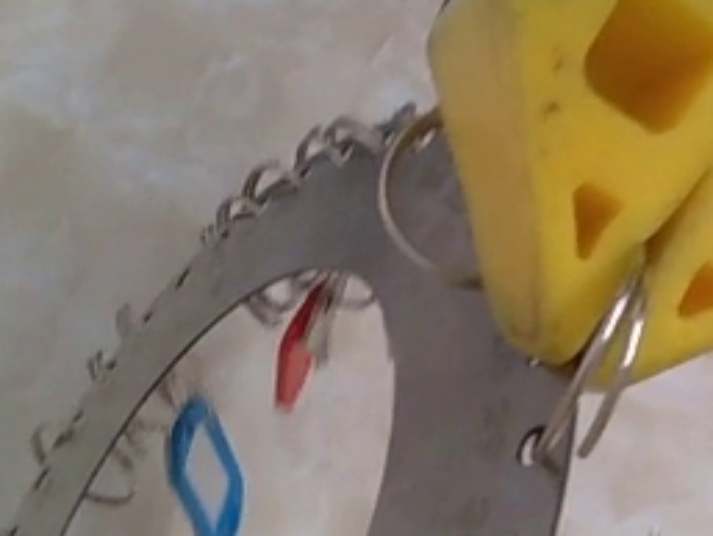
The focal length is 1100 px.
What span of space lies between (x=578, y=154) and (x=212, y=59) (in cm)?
37.7

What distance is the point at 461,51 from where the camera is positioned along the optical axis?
0.328 ft

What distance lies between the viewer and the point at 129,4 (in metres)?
0.481

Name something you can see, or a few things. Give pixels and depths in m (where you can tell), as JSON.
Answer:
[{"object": "red tag", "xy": [298, 342]}, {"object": "blue tag", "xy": [206, 479], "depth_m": 0.331}]

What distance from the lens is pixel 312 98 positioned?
1.425 feet

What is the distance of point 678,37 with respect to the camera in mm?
92

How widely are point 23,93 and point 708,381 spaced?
0.940ft

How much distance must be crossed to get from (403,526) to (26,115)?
1.201 ft

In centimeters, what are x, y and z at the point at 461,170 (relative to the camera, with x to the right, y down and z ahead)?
(1.1, -1.0, 10.8)

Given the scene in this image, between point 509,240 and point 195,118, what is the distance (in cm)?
34.3

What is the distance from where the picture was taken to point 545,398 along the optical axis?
0.102 metres

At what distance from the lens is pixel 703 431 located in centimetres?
32.4

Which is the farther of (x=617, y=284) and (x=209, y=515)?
(x=209, y=515)

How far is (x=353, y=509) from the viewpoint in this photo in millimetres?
319

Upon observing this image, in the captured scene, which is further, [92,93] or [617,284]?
[92,93]

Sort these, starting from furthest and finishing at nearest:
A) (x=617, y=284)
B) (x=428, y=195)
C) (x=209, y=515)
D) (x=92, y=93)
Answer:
1. (x=92, y=93)
2. (x=209, y=515)
3. (x=428, y=195)
4. (x=617, y=284)

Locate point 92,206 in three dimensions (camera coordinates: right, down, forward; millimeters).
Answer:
(-93, -22, 406)

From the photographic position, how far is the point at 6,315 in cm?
37.8
